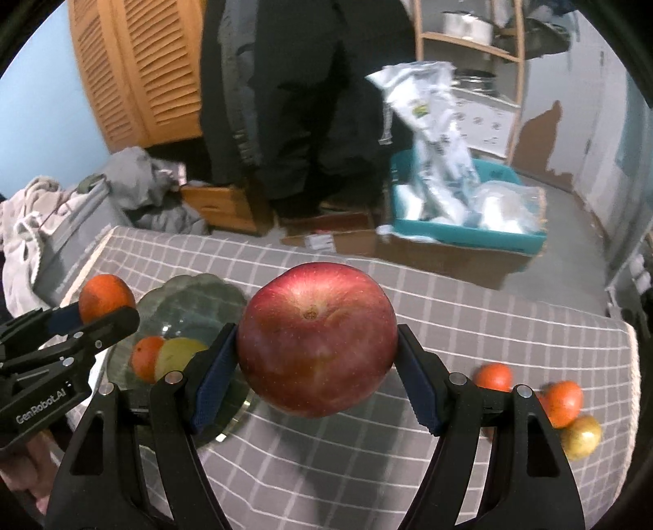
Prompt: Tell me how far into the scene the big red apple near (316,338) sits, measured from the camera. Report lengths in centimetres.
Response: Depth: 8.4 cm.

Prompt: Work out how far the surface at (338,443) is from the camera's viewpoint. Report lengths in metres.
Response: I'd estimate 0.200 m.

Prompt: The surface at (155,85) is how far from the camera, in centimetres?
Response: It's about 51.8 cm away.

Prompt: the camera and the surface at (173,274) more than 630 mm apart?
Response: No.

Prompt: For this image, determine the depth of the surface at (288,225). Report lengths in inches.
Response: Approximately 31.8 in.

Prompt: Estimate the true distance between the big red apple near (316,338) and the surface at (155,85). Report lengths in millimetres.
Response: ~886 mm

